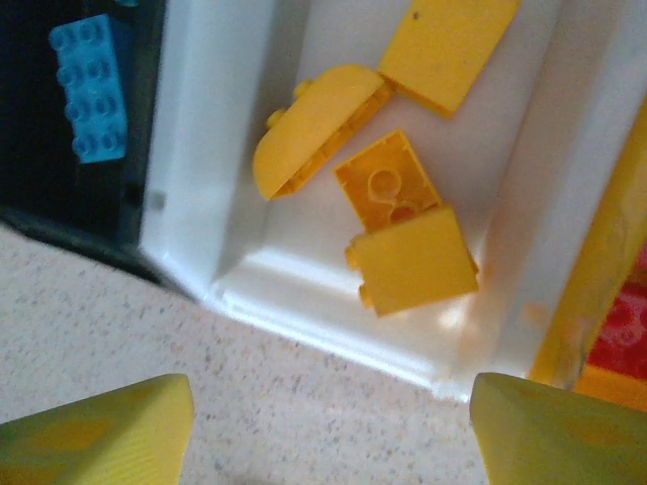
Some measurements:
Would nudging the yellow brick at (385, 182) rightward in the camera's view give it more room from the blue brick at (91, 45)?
yes
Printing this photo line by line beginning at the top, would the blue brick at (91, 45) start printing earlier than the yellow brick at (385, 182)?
yes
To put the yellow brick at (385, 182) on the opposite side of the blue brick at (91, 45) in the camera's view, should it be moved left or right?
left
